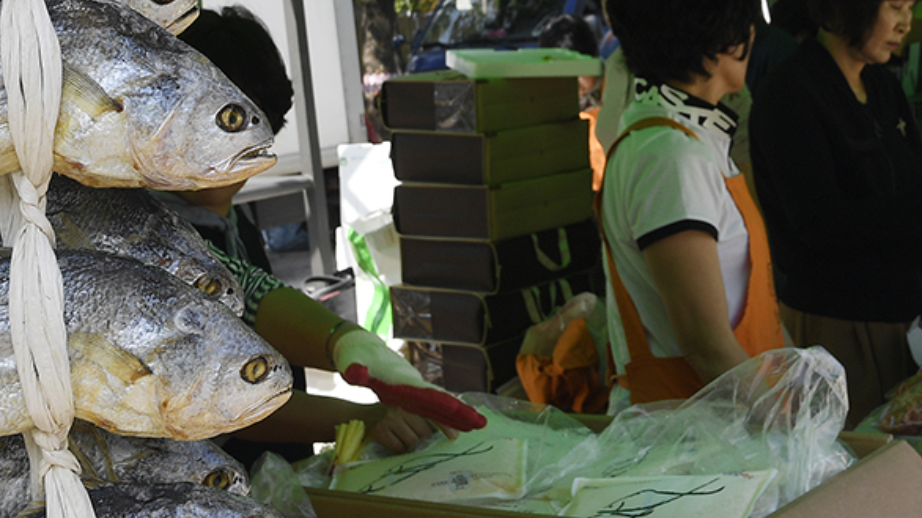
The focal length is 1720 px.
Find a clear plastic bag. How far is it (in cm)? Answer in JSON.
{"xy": [719, 435], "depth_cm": 138.4}
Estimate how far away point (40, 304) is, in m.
0.725
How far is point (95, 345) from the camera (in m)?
0.733
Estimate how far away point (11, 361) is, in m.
0.723
